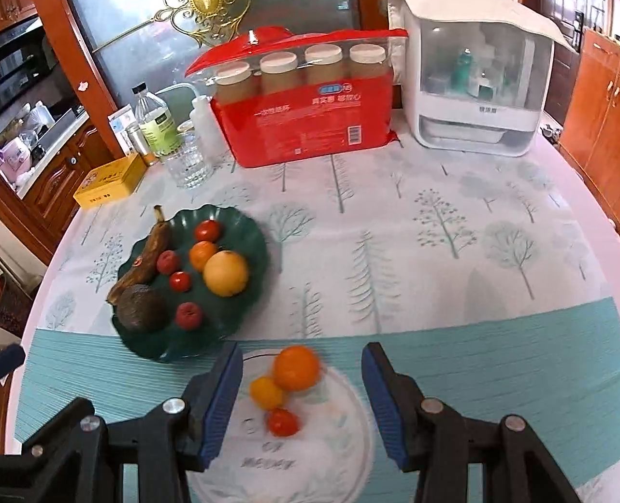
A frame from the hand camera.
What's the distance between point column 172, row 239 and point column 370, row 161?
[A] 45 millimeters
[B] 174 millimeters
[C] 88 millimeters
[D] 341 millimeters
D
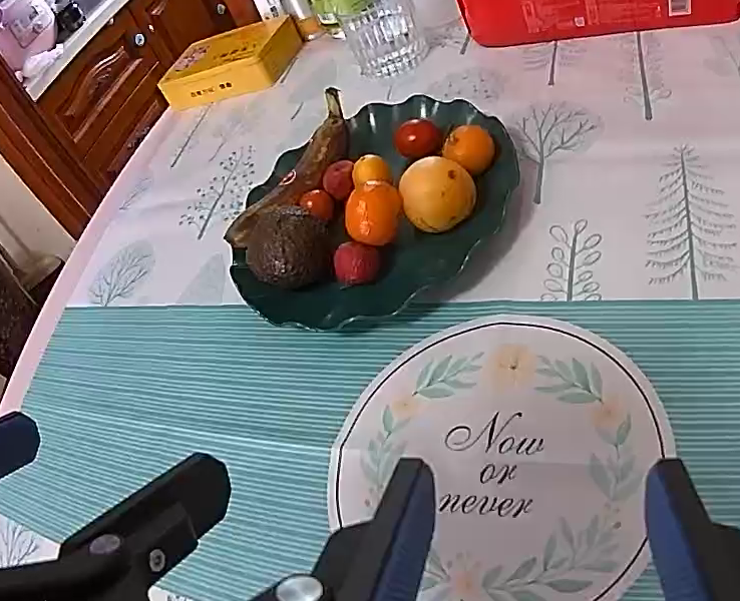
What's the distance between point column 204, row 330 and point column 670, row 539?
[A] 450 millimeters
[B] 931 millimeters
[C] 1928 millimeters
A
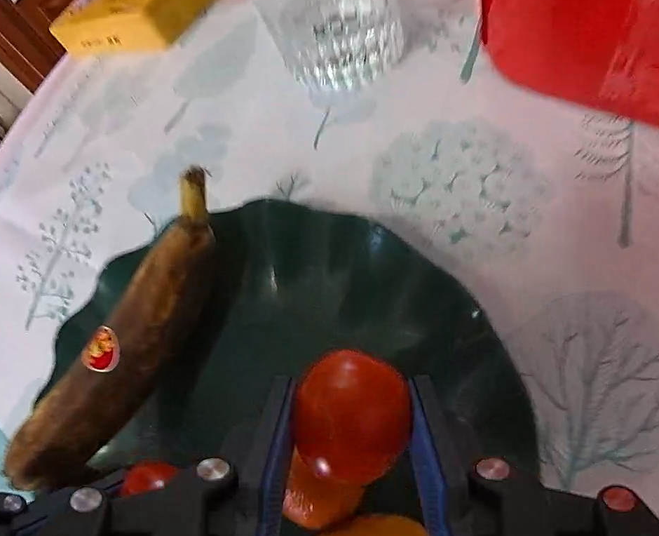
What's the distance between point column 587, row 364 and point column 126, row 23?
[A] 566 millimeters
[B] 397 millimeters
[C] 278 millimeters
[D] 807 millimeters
B
